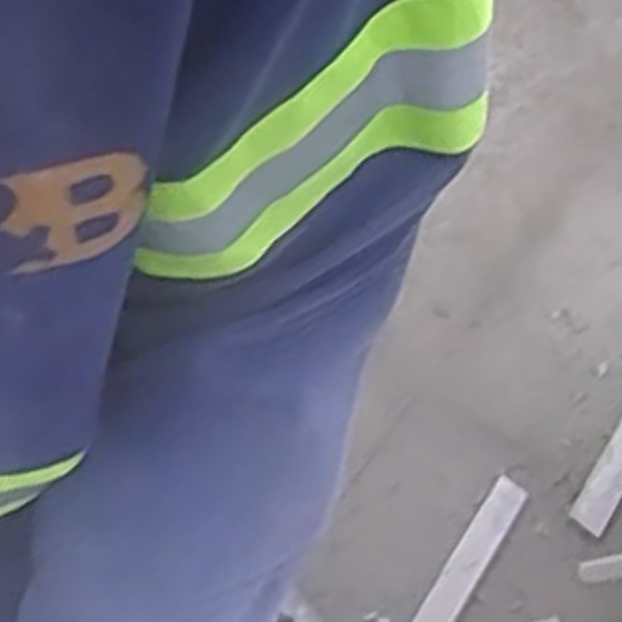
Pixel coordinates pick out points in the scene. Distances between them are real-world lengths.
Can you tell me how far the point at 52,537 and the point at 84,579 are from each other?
0.018 meters

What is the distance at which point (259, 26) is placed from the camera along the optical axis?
0.232 meters

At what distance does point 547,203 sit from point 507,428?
1.027 ft

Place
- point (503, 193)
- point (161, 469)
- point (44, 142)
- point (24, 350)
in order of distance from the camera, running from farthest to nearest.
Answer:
point (503, 193), point (161, 469), point (24, 350), point (44, 142)

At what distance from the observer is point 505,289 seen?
1505mm

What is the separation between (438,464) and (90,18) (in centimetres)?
125.4

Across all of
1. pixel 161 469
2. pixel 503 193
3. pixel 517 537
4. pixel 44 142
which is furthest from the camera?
pixel 503 193

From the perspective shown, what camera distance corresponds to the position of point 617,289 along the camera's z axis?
1.509m

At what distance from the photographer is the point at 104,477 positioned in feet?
1.192

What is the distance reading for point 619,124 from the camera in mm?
1591

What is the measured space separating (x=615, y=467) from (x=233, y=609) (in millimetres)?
1102

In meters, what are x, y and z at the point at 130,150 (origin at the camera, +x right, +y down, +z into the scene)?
(-0.036, -0.033, 0.238)

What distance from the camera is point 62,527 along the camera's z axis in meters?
0.381

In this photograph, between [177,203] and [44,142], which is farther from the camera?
[177,203]

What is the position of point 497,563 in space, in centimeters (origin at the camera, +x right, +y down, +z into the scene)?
(21.7, 29.2, 136.7)

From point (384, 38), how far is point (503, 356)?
3.995ft

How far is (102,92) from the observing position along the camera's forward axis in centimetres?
22.1

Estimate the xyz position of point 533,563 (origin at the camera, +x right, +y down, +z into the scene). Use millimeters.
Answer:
(259, 293, 1368)

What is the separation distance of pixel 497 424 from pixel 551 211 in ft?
1.003

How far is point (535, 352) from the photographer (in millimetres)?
1483

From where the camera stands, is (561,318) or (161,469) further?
(561,318)

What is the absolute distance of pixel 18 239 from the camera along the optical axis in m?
0.245

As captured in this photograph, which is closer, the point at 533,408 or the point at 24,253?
the point at 24,253
